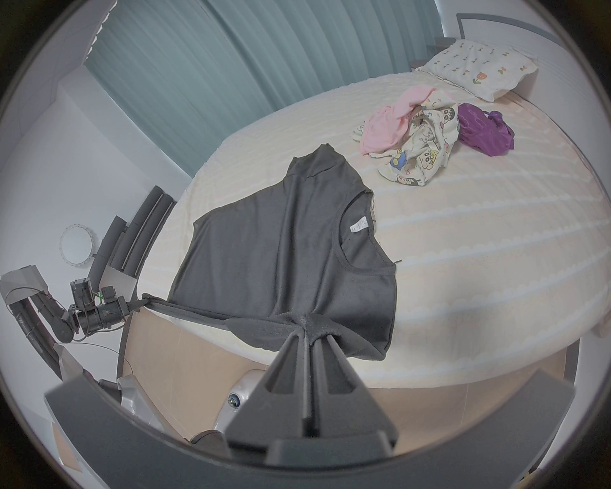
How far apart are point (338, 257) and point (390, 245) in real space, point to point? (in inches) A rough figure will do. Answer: 3in
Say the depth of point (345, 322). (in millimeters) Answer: 214mm
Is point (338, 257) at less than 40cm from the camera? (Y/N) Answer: Y
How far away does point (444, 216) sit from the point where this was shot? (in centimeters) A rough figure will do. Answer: 22cm
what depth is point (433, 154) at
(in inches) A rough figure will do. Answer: 9in
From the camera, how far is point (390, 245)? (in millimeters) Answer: 244mm
